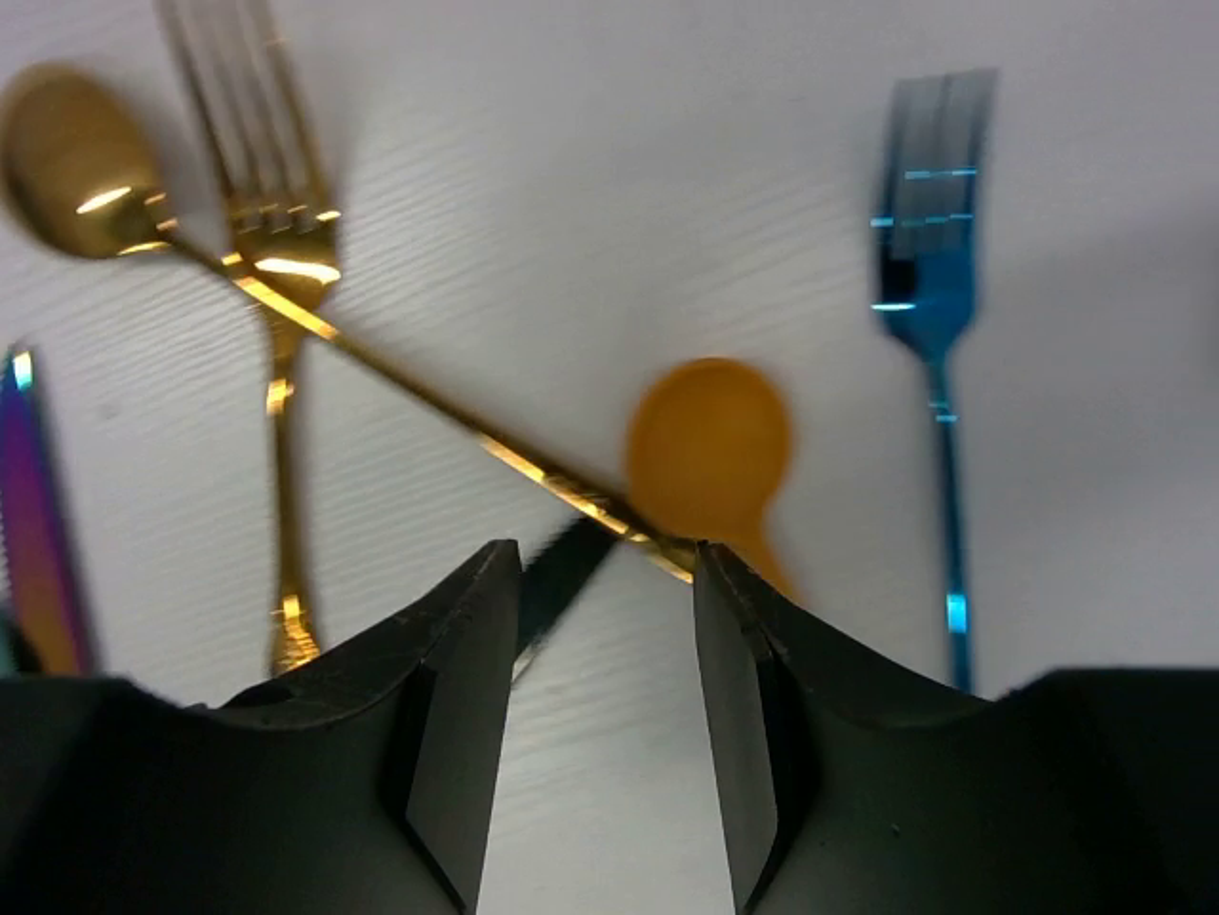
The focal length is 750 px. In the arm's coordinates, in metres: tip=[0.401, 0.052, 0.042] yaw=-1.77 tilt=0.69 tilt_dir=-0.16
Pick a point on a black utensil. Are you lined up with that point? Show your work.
Black utensil: at (562, 572)
Going straight down, the gripper lands at: (610, 514)
Offset right in the picture: about -0.011 m
Offset up in the picture: about -0.016 m
Picture right, in the arm's axes = (cos(yaw), sin(yaw)) = (cos(-1.77), sin(-1.77)) = (-0.198, -0.980)
Picture up, in the arm's axes = (-sin(yaw), cos(yaw)) = (0.980, -0.198)
Move = offset right * picture right + offset up * picture up = -0.011 * (-0.198, -0.980) + (-0.016) * (0.980, -0.198) = (-0.014, 0.014) m
Goal = tip + move = (0.401, 0.052) + (-0.014, 0.014) = (0.387, 0.066) m
Length of the move = sqrt((-0.014)^2 + 0.014^2) = 0.01980 m
Lined up (within 0.02 m)? 0.01980 < 0.02, so yes
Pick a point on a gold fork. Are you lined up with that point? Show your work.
Gold fork: at (267, 246)
Going straight down, the gripper lands at: (610, 514)
Offset right in the picture: about -0.080 m
Offset up in the picture: about 0.066 m
Picture right, in the arm's axes = (cos(yaw), sin(yaw)) = (cos(-1.77), sin(-1.77)) = (-0.198, -0.980)
Picture up, in the arm's axes = (-sin(yaw), cos(yaw)) = (0.980, -0.198)
Move = offset right * picture right + offset up * picture up = -0.080 * (-0.198, -0.980) + 0.066 * (0.980, -0.198) = (0.081, 0.065) m
Goal = tip + move = (0.401, 0.052) + (0.081, 0.065) = (0.482, 0.117) m
Length of the move = sqrt(0.081^2 + 0.065^2) = 0.104 m
Lined up (within 0.02 m)? 0.104 >= 0.02, so no
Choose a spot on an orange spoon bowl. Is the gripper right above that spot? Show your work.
Orange spoon bowl: at (709, 447)
Going straight down, the gripper lands at: (610, 514)
Offset right in the picture: about 0.024 m
Offset up in the picture: about 0.018 m
Picture right, in the arm's axes = (cos(yaw), sin(yaw)) = (cos(-1.77), sin(-1.77)) = (-0.198, -0.980)
Picture up, in the arm's axes = (-sin(yaw), cos(yaw)) = (0.980, -0.198)
Move = offset right * picture right + offset up * picture up = 0.024 * (-0.198, -0.980) + 0.018 * (0.980, -0.198) = (0.013, -0.027) m
Goal = tip + move = (0.401, 0.052) + (0.013, -0.027) = (0.414, 0.025) m
Length of the move = sqrt(0.013^2 + (-0.027)^2) = 0.030 m
Lined up (within 0.02 m)? 0.030 >= 0.02, so no
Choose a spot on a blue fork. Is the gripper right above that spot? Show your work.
Blue fork: at (936, 286)
Going straight down, the gripper lands at: (610, 514)
Offset right in the picture: about 0.076 m
Offset up in the picture: about 0.054 m
Picture right, in the arm's axes = (cos(yaw), sin(yaw)) = (cos(-1.77), sin(-1.77)) = (-0.198, -0.980)
Picture up, in the arm's axes = (-sin(yaw), cos(yaw)) = (0.980, -0.198)
Move = offset right * picture right + offset up * picture up = 0.076 * (-0.198, -0.980) + 0.054 * (0.980, -0.198) = (0.038, -0.085) m
Goal = tip + move = (0.401, 0.052) + (0.038, -0.085) = (0.439, -0.033) m
Length of the move = sqrt(0.038^2 + (-0.085)^2) = 0.093 m
Lined up (within 0.02 m)? 0.093 >= 0.02, so no
